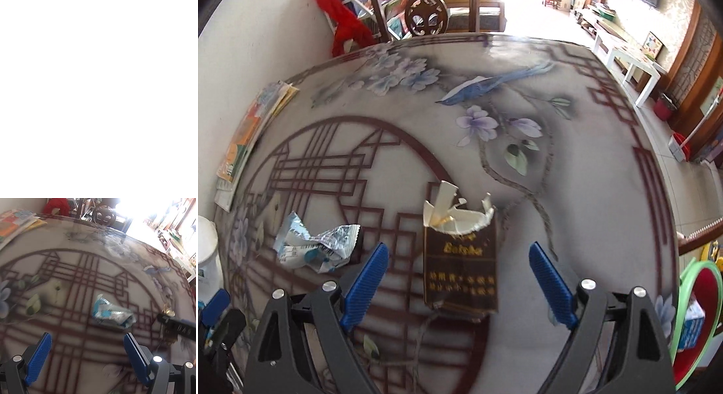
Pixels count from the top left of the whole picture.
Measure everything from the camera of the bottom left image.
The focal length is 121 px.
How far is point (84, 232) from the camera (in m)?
0.354
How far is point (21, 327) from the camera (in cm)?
17.0
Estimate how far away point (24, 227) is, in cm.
28.9
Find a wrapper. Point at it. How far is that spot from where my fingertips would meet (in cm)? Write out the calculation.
Where the fingertips would meet: pixel (87, 335), depth ≈ 13.1 cm
Wrapper: pixel (112, 314), depth ≈ 17.6 cm
Forward = object depth - fingertip depth = 17.6 - 13.1 = 4.5 cm
Right of the fingertips ≈ 3.7 cm
Down from the fingertips ≈ -2.0 cm
Total distance = √(forward² + right² + down²) = √(4.5² + 3.7² + (-2.0)²) = 6.2 cm
